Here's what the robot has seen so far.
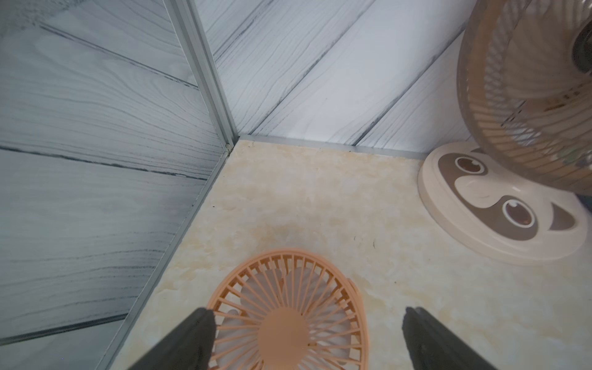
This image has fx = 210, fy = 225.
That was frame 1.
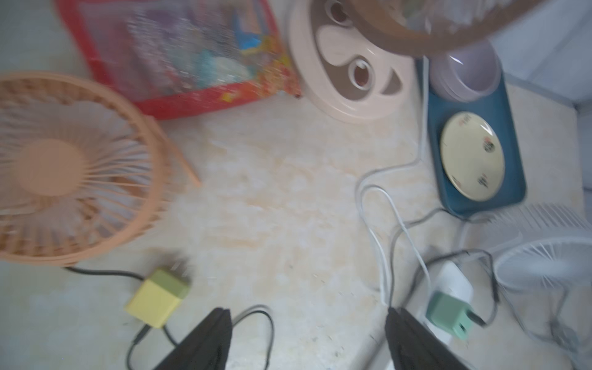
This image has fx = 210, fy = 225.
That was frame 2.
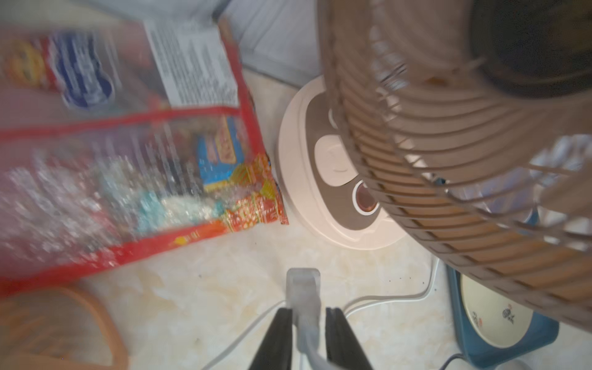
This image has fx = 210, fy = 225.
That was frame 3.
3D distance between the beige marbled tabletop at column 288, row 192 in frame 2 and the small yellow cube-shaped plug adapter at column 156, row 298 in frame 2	6.9 inches
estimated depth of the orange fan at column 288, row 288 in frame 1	6.7 inches
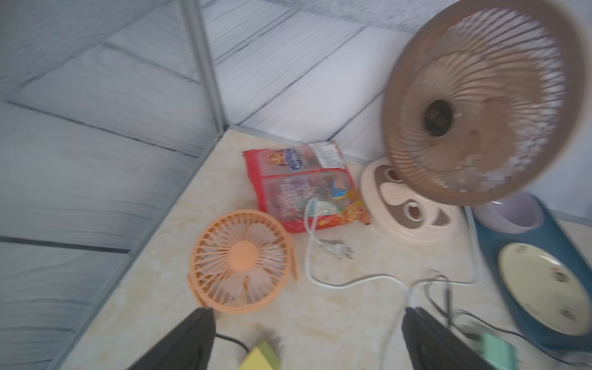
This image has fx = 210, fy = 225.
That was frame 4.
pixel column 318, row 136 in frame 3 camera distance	9.2 inches
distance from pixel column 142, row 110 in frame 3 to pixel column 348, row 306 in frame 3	11.0 inches
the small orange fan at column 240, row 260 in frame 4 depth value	10.5 inches
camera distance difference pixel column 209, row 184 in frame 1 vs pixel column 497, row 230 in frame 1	5.0 inches
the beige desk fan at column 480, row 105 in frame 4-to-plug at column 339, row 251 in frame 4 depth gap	3.7 inches
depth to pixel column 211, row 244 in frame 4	11.0 inches
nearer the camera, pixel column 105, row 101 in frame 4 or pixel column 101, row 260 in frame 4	pixel column 105, row 101 in frame 4
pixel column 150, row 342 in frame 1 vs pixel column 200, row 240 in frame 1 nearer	pixel column 150, row 342 in frame 1
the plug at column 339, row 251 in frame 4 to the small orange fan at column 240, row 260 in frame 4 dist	7.2 inches
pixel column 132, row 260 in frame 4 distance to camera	13.2 inches
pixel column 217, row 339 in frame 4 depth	11.2 inches
